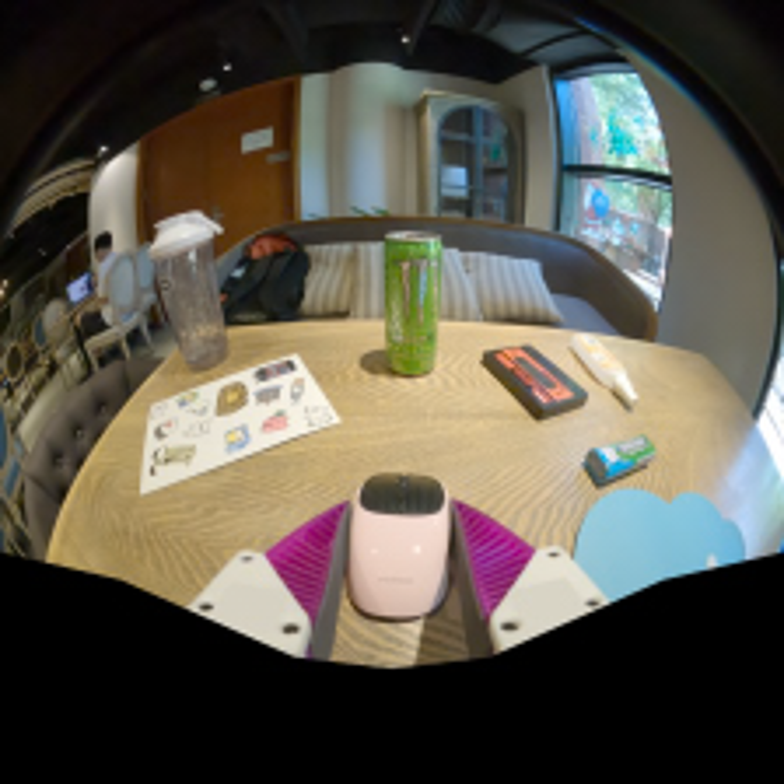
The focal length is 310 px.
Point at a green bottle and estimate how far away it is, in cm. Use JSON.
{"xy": [411, 281], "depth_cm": 28.1}
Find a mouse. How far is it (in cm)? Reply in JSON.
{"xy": [397, 575], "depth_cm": 11.7}
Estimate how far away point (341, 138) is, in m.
1.90
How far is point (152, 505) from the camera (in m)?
0.19
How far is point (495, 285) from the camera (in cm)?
102.9
